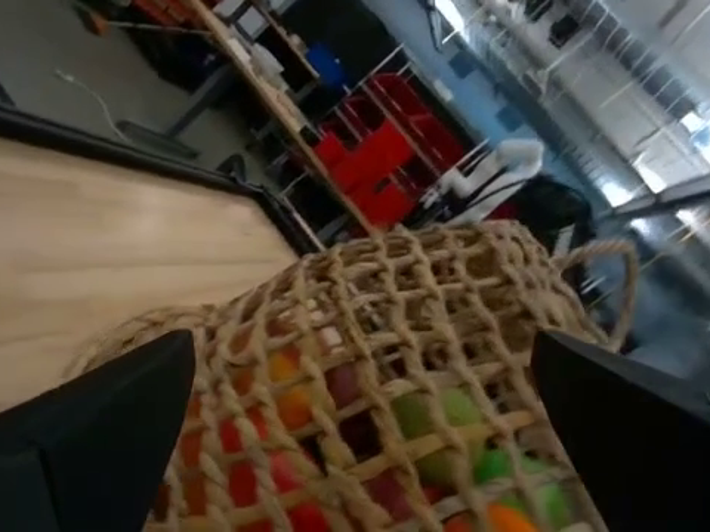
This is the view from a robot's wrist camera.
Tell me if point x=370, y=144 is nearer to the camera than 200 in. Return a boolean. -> true
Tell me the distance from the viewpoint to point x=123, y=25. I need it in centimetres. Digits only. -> 380.9
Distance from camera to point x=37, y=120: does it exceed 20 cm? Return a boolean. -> true
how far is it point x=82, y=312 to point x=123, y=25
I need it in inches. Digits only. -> 172.5
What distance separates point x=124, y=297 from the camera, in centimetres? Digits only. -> 35.7
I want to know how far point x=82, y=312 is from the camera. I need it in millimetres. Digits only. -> 310
